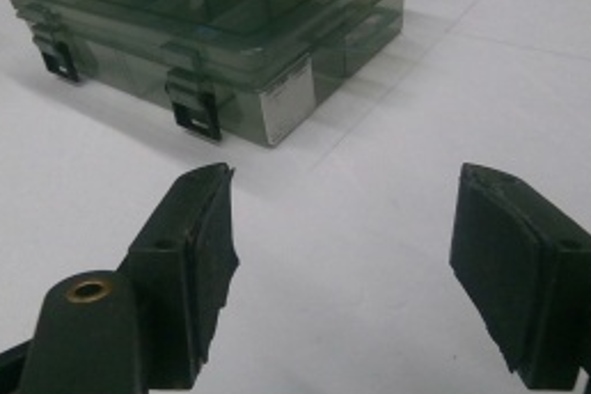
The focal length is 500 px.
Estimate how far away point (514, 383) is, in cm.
14.0
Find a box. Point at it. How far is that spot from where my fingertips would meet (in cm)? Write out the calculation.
Where the fingertips would meet: at (342, 228), depth ~ 11.2 cm
Box: at (138, 24), depth ~ 22.7 cm
Forward = object depth - fingertip depth = 22.7 - 11.2 = 11.5 cm
Right of the fingertips ~ -8.4 cm
Down from the fingertips ~ -8.5 cm
Distance = sqrt(forward**2 + right**2 + down**2) = sqrt(11.5**2 + (-8.4)**2 + (-8.5)**2) = 16.6 cm
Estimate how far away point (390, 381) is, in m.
0.146
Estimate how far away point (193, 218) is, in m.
0.081
